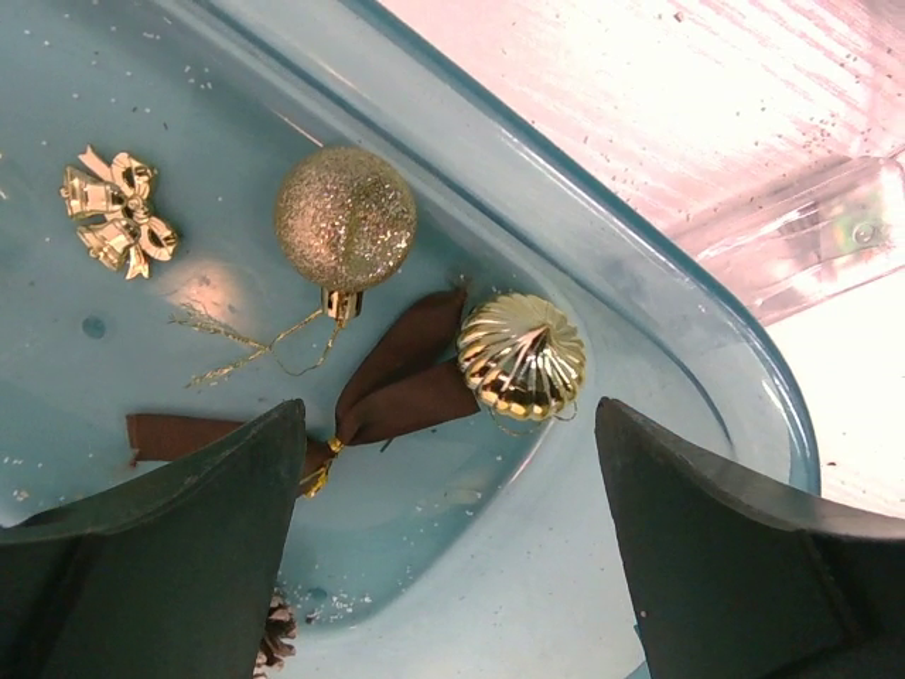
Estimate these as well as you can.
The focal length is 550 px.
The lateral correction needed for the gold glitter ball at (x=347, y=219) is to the left.
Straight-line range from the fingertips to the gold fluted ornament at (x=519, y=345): 2.8 centimetres.
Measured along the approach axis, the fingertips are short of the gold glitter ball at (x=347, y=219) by 3.2 centimetres.
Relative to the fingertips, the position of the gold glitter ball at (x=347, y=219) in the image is higher.
